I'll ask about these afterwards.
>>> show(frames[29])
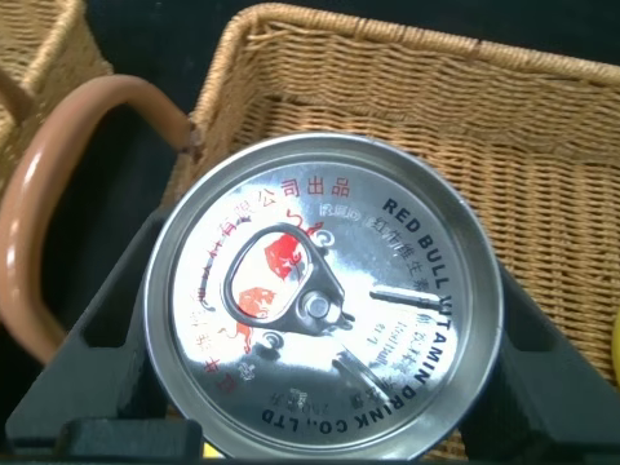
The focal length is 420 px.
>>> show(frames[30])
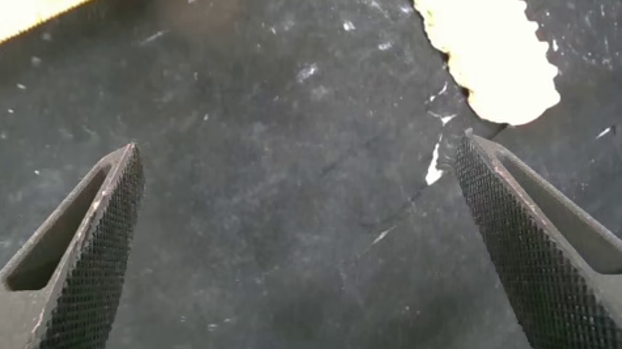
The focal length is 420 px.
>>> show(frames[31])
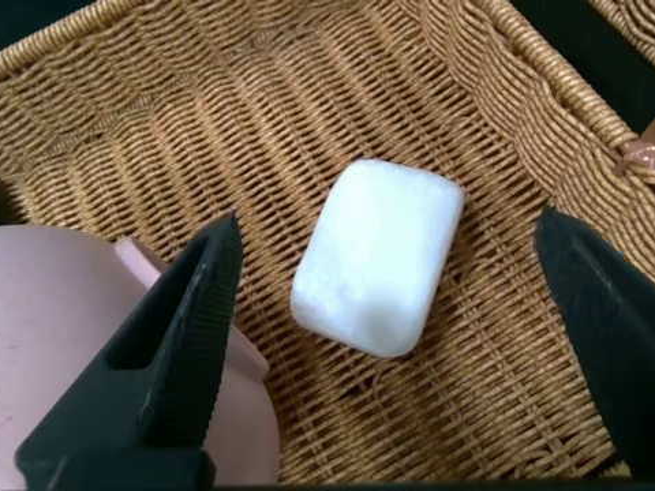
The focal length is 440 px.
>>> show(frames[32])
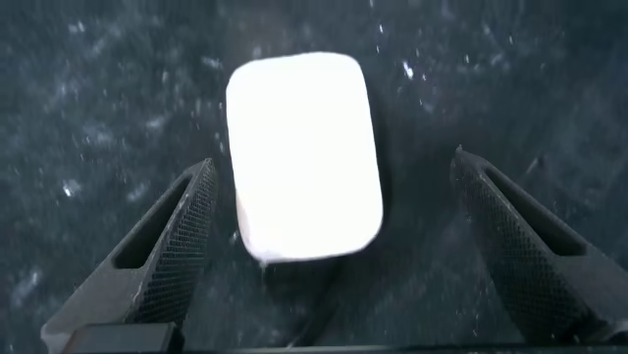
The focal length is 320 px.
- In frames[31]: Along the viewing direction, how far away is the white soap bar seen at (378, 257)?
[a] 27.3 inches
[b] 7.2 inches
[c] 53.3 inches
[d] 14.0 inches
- [b]
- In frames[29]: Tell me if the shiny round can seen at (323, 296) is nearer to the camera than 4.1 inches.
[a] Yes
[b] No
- [a]
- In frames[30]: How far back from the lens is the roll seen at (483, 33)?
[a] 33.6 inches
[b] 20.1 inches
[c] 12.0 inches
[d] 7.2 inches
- [c]
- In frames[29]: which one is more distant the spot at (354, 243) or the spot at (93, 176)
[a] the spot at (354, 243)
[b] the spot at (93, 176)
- [b]
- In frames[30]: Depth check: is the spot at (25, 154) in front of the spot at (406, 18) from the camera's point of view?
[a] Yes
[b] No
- [a]
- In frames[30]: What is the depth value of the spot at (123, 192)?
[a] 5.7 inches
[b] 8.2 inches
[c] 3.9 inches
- [c]
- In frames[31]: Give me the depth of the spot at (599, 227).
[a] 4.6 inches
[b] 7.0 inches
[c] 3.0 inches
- [b]
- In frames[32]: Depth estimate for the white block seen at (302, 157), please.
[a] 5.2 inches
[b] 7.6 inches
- [a]
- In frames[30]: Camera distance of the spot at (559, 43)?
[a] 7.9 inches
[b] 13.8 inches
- [b]
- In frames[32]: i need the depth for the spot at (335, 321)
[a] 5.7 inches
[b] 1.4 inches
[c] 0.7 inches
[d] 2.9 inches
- [a]
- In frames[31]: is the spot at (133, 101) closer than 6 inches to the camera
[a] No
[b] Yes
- [a]
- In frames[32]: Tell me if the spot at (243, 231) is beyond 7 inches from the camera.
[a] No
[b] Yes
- [a]
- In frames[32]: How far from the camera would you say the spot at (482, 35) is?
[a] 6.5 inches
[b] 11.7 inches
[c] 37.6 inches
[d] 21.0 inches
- [a]
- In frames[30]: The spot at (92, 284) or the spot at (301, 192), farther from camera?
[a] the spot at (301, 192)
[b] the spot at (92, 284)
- [a]
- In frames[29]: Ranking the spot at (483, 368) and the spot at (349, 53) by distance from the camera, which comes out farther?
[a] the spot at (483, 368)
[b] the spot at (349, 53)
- [b]
